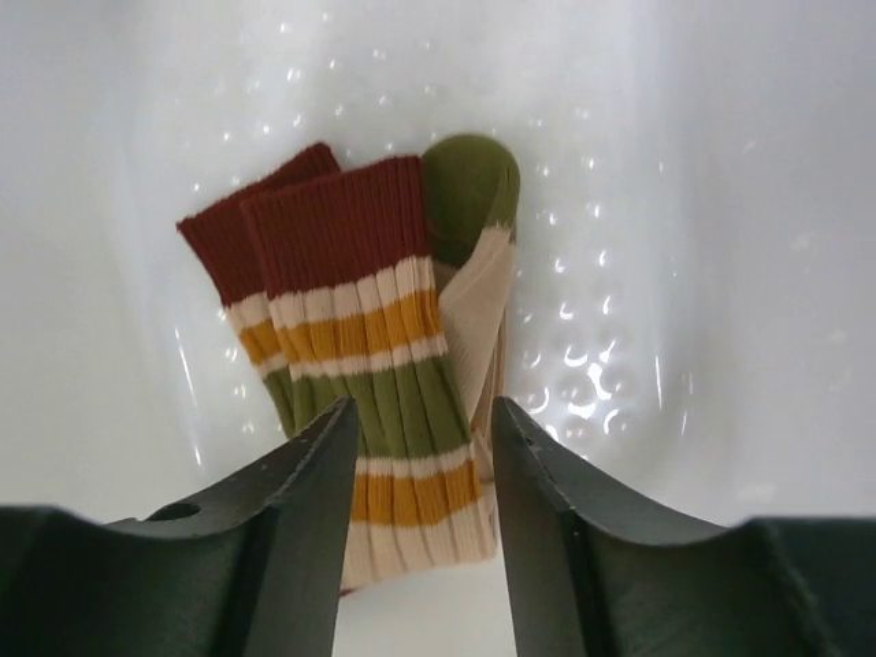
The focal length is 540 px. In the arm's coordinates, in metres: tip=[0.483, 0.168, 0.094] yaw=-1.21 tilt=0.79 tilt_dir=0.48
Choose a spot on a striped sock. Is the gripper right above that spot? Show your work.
Striped sock: at (370, 356)
Going straight down, the gripper lands at: (438, 381)
Offset right in the picture: about -0.025 m
Offset up in the picture: about 0.008 m
Picture right, in the arm's axes = (cos(yaw), sin(yaw)) = (cos(-1.21), sin(-1.21)) = (0.353, -0.936)
Picture up, in the arm's axes = (-sin(yaw), cos(yaw)) = (0.936, 0.353)
Move = offset right * picture right + offset up * picture up = -0.025 * (0.353, -0.936) + 0.008 * (0.936, 0.353) = (-0.001, 0.026) m
Goal = tip + move = (0.483, 0.168) + (-0.001, 0.026) = (0.482, 0.194) m
Length of the move = sqrt((-0.001)^2 + 0.026^2) = 0.026 m
Lined up (within 0.02 m)? 0.026 >= 0.02, so no
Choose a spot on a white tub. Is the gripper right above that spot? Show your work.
White tub: at (712, 205)
Going straight down, the gripper lands at: (438, 381)
Offset right in the picture: about 0.098 m
Offset up in the picture: about 0.064 m
Picture right, in the arm's axes = (cos(yaw), sin(yaw)) = (cos(-1.21), sin(-1.21)) = (0.353, -0.936)
Picture up, in the arm's axes = (-sin(yaw), cos(yaw)) = (0.936, 0.353)
Move = offset right * picture right + offset up * picture up = 0.098 * (0.353, -0.936) + 0.064 * (0.936, 0.353) = (0.094, -0.069) m
Goal = tip + move = (0.483, 0.168) + (0.094, -0.069) = (0.577, 0.099) m
Length of the move = sqrt(0.094^2 + (-0.069)^2) = 0.117 m
Lined up (within 0.02 m)? 0.117 >= 0.02, so no
